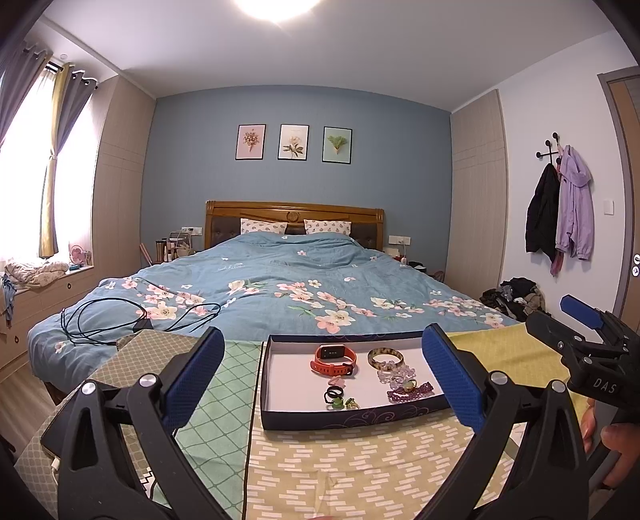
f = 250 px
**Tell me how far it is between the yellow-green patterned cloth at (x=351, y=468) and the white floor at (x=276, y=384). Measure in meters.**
approximately 0.16 meters

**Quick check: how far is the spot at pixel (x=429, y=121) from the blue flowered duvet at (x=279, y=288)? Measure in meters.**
approximately 2.70 meters

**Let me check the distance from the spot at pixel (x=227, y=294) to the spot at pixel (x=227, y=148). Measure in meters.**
approximately 2.01 meters

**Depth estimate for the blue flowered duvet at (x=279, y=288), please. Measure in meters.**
approximately 0.87 meters

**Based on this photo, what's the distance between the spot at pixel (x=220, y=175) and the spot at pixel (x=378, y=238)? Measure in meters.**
approximately 1.76 meters

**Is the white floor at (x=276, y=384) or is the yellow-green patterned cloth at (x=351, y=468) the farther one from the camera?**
the white floor

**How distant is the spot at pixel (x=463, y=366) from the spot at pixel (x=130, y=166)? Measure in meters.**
approximately 3.01 meters

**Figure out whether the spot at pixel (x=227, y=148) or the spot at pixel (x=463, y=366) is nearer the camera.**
the spot at pixel (x=463, y=366)

